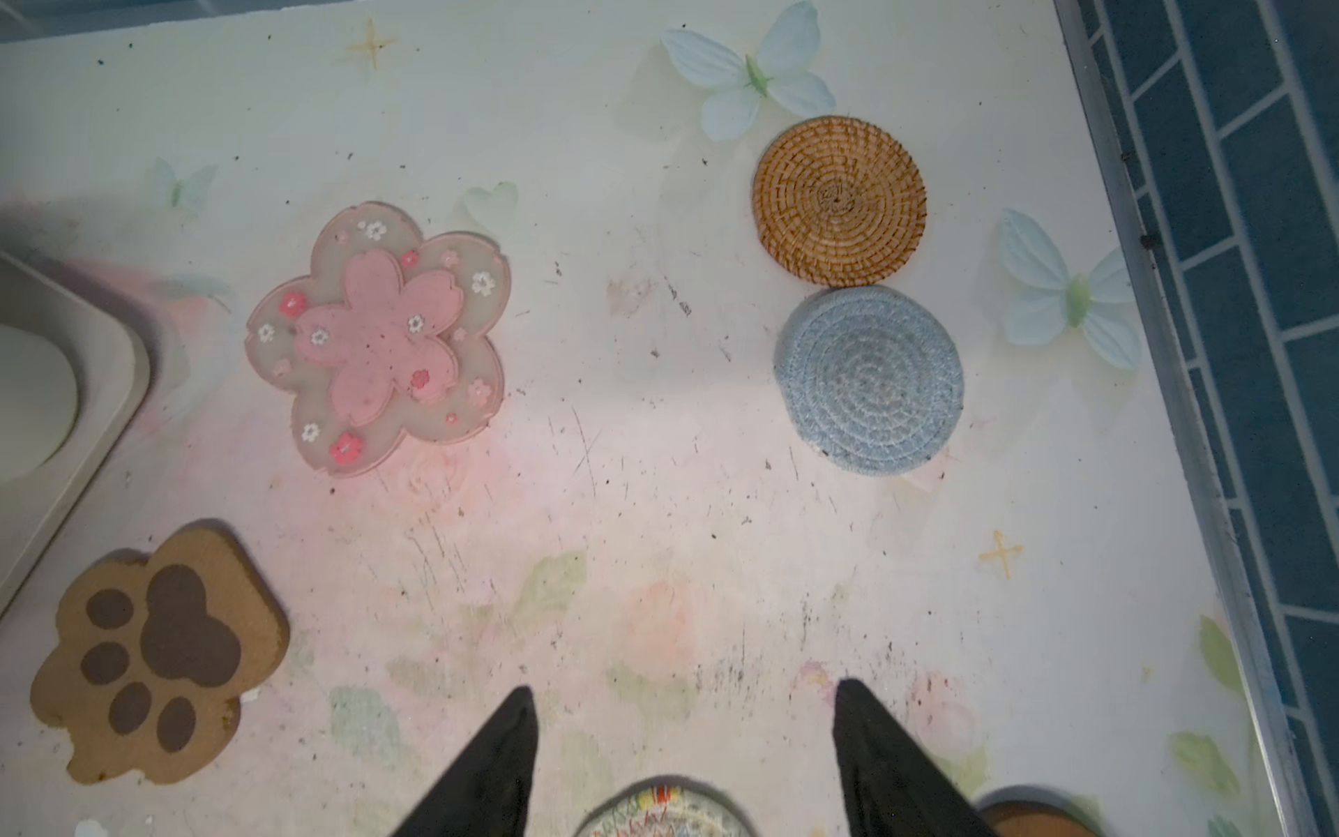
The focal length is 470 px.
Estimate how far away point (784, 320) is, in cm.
29.3
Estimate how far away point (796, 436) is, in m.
0.28
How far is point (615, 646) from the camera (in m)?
0.26
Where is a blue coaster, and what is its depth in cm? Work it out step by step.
Position in the image: (869, 390)
Edges: (861, 287), (877, 476)
Size in the image = √((877 − 861)² + (476 − 287)²) = 190 px
Actual size ≈ 10.8 cm
Distance = focal length × actual size / size in the image = 470 × 10.8 / 190 = 26.7 cm
